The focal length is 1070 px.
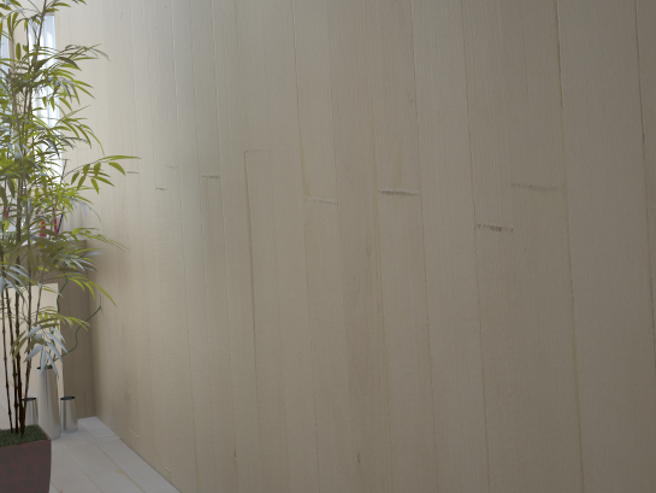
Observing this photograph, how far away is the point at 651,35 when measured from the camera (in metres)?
1.58

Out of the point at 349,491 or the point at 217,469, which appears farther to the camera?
the point at 217,469

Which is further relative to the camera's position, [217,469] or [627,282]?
[217,469]

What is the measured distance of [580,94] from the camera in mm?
1733

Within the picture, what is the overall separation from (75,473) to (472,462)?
225 cm

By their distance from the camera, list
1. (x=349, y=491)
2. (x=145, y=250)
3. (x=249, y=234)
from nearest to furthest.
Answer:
(x=349, y=491), (x=249, y=234), (x=145, y=250)

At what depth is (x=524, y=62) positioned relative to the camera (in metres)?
1.85

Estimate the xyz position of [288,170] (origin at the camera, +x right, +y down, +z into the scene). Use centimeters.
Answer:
(-10, -19, 274)

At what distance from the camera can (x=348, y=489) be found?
262 cm

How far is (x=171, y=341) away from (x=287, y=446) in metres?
0.92

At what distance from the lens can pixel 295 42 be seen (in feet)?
8.62

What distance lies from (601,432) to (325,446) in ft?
3.39

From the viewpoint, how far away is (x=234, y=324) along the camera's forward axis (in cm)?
317

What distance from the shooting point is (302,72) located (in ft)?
8.56

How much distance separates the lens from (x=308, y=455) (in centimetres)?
280

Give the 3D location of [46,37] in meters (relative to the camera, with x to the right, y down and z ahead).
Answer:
(-1.37, -1.01, 5.05)

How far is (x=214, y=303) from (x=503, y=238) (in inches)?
59.3

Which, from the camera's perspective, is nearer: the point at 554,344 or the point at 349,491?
the point at 554,344

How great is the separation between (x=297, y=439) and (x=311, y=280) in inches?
17.6

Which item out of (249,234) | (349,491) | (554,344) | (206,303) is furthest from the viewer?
(206,303)

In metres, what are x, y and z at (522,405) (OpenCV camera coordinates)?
(0.34, 0.28, 1.97)

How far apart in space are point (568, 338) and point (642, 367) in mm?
167

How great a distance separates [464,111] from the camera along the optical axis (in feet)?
6.64
